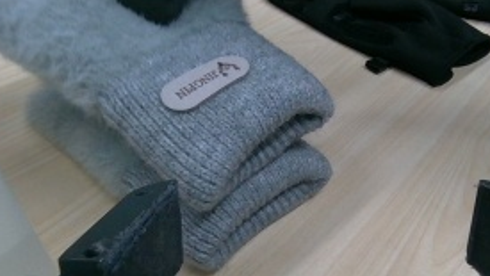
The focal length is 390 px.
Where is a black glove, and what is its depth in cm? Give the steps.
Position in the image: (403, 31)
Edge pixels: (269, 0), (481, 56)
Size in pixels = sqrt((481 - 269)^2 + (56 - 0)^2) = 219 px
Physical size ≈ 19.1 cm
Distance = focal length * physical size / size in pixels = 390 * 19.1 / 219 = 34.0 cm
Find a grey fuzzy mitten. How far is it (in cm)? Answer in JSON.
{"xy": [113, 57], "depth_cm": 15.7}
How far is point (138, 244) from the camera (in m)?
0.073
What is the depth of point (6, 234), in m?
0.092
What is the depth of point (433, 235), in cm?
19.4
